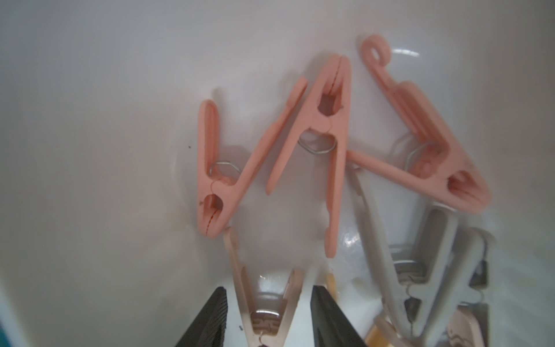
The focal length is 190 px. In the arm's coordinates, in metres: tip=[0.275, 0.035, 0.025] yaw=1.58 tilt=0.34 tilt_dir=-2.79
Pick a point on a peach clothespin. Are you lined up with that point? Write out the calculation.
Peach clothespin: pixel (287, 306)
Going straight down, the gripper lands at: (272, 278)
Gap right in the image ≈ 0.009 m
Gap up in the image ≈ -0.011 m
Image right, in the arm's axes = (cos(yaw), sin(yaw)) = (cos(1.58), sin(1.58)) = (-0.009, 1.000)
Image up, in the arm's axes = (-sin(yaw), cos(yaw)) = (-1.000, -0.009)
Move = gap right × image right + gap up × image up = 0.009 × (-0.009, 1.000) + (-0.011) × (-1.000, -0.009) = (0.011, 0.009) m
Target = tip + move = (0.275, 0.035) + (0.011, 0.009) = (0.286, 0.044) m
Distance to move = √(0.011² + 0.009²) = 0.014 m
Lined up (within 0.02 m)? 0.014 < 0.02, so yes
